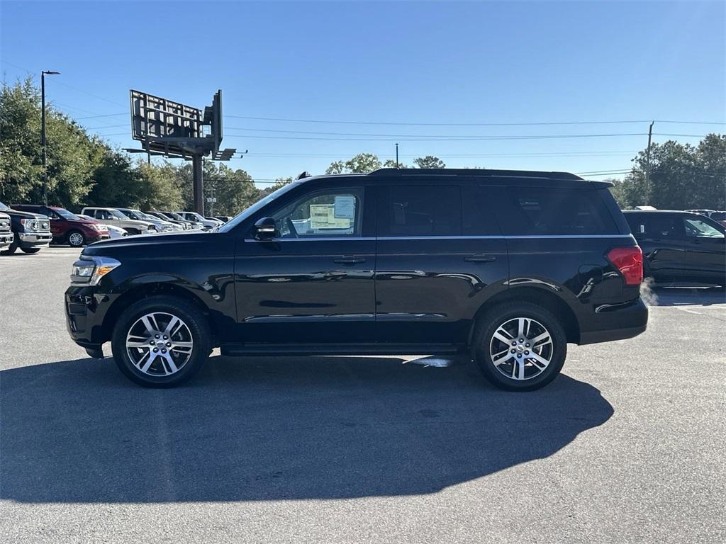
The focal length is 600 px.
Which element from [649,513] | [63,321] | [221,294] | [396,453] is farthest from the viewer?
[63,321]

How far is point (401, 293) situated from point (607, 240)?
1975mm

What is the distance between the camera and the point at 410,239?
5395mm

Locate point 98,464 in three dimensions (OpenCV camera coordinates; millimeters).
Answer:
(-1704, 1238, 3854)

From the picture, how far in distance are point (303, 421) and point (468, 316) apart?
5.87 ft

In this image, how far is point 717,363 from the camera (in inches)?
258

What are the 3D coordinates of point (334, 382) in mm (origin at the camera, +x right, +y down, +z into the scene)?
(-277, 1069, 5773)

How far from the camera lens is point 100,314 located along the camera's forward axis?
5402 millimetres

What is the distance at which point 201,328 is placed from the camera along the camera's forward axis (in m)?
5.38

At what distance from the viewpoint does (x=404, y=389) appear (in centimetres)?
557

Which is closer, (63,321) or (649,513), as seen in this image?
(649,513)

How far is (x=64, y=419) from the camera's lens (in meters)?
4.67

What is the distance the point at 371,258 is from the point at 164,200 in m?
54.1

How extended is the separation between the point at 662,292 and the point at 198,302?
11.0 m

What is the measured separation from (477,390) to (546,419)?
872 mm

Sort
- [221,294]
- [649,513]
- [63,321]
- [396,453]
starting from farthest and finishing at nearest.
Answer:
[63,321] → [221,294] → [396,453] → [649,513]

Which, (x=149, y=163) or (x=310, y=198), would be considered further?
(x=149, y=163)

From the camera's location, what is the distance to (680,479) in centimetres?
370

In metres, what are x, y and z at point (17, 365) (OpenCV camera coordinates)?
(-3.59, 0.97, 6.21)

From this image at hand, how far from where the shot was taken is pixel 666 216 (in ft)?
41.0

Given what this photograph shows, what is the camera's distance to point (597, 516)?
3.25 m

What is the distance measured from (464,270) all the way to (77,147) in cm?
4307

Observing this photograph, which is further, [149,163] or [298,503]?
[149,163]
